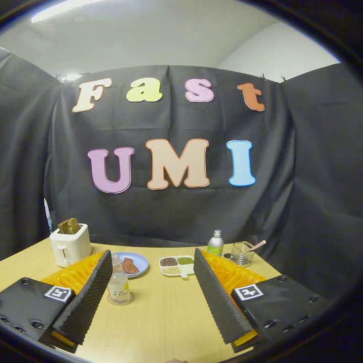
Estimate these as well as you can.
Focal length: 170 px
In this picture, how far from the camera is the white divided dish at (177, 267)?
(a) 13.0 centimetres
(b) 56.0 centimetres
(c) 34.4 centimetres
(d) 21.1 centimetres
(b)
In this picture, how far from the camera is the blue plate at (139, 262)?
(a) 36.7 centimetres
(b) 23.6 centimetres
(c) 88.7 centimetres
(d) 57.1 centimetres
(d)
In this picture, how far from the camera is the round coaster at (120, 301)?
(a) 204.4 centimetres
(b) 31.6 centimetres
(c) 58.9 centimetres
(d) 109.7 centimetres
(b)
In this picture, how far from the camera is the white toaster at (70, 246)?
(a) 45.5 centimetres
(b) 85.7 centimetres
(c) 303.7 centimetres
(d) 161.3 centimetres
(a)
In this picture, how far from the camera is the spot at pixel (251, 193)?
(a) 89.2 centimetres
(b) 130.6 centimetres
(a)
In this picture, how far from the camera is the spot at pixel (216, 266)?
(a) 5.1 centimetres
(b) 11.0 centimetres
(b)
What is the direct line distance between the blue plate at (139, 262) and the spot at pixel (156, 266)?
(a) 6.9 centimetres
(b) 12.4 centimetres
(a)
